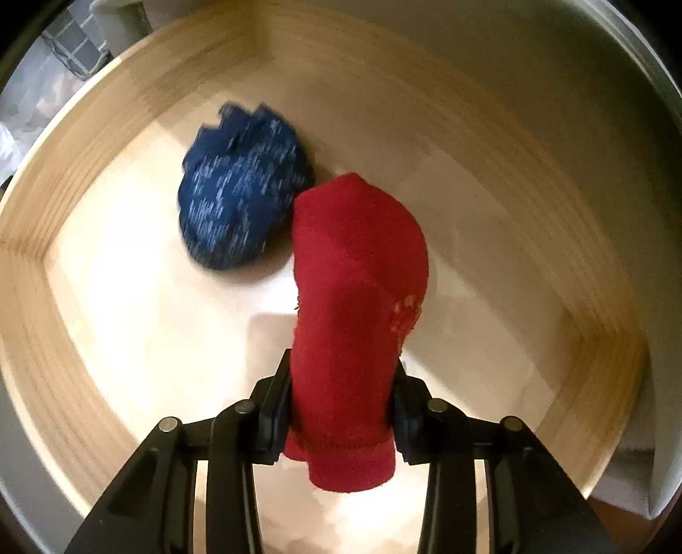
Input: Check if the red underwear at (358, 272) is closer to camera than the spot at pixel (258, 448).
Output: nope
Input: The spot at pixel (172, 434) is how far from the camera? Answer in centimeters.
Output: Its depth is about 6.2 cm.
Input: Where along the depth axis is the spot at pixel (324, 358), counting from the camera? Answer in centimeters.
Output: About 8.8 cm from the camera.
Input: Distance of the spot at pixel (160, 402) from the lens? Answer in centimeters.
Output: It's roughly 12.7 cm from the lens.
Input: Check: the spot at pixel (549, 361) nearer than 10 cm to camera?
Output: nope
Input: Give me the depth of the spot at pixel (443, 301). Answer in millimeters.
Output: Roughly 157 mm.
